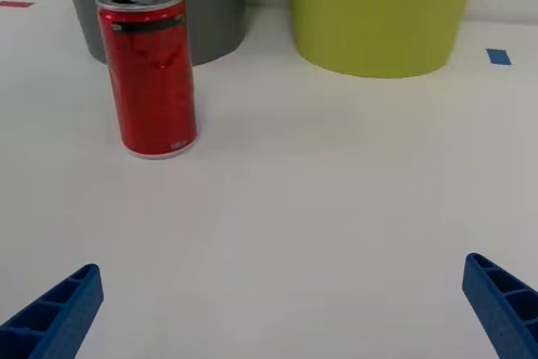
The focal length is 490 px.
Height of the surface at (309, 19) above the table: 4.2cm
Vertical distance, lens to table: 19.3cm
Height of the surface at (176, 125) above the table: 2.5cm
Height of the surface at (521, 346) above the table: 9.4cm
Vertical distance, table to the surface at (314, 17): 4.6cm
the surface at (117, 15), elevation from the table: 10.2cm
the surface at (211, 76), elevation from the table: 0.0cm
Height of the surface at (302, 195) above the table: 0.0cm
